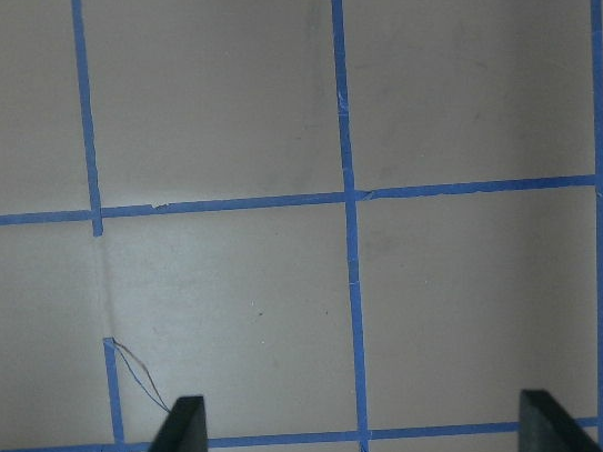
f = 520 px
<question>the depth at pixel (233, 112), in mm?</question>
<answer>491 millimeters</answer>
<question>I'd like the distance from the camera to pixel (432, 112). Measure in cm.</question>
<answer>48.1 centimeters</answer>
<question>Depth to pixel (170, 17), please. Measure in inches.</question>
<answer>19.1 inches</answer>
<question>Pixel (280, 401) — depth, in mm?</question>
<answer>521 millimeters</answer>
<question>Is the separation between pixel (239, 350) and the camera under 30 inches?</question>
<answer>Yes</answer>
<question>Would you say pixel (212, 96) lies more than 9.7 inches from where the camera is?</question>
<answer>Yes</answer>
